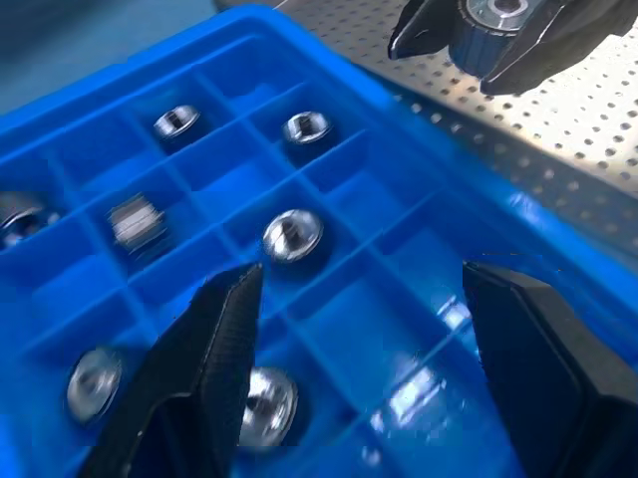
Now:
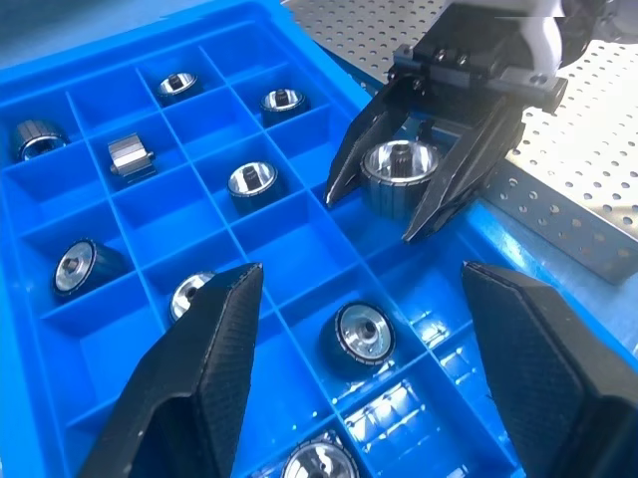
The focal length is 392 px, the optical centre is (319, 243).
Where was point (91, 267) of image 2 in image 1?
[116, 384]
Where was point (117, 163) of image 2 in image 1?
[123, 237]
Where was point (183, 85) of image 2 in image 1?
[186, 122]
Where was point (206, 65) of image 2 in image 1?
[207, 94]
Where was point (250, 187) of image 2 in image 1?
[292, 248]
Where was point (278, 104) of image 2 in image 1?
[303, 133]
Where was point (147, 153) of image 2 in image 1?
[157, 216]
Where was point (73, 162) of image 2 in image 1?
[68, 239]
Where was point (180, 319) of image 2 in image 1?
on the gripper
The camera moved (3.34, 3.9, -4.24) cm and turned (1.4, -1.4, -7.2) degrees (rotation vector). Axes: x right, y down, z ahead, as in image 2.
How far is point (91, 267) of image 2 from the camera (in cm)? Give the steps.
In image 1: (116, 384)
Lens distortion: small
Corrected for the turn = (116, 384) rotated by (-1.4, 1.4, 7.2) degrees = (110, 367)
Shift in y = 367 - 267 = 100 px
Pixels from centre = 367 - 243 = 124 px
Depth = (focal length * move down - pixels from centre * move ahead) / shift = (392 * 3.9 - 124 * (-4.24)) / 100 = (1528.8 - (-525.76)) / 100 = 2054.56 / 100 = 20.5 cm
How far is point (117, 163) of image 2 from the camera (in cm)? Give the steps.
In image 1: (123, 237)
Lens distortion: small
Corrected for the turn = (123, 237) rotated by (-1.4, 1.4, 7.2) degrees = (137, 223)
Shift in y = 223 - 163 = 60 px
Pixels from centre = 223 - 243 = -20 px
Depth = (focal length * move down - pixels from centre * move ahead) / shift = (392 * 3.9 - (-20) * (-4.24)) / 60 = (1528.8 - 84.8) / 60 = 1444 / 60 = 24.1 cm
